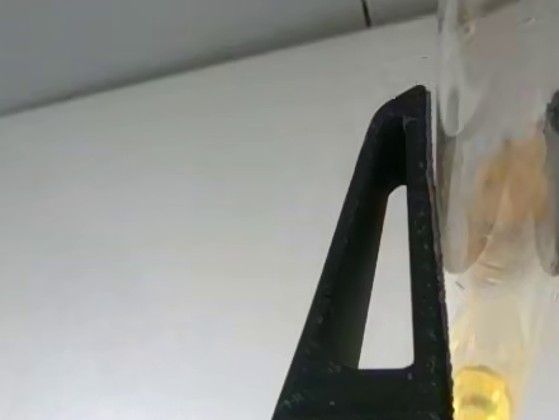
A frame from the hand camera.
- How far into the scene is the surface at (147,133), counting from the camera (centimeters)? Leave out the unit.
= 61.7
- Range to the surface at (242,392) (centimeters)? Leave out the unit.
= 49.8
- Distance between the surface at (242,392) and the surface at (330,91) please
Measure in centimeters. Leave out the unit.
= 22.1
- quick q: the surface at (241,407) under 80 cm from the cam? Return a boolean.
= true
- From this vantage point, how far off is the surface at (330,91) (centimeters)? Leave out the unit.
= 59.3
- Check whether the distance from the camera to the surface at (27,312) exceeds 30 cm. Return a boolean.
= true
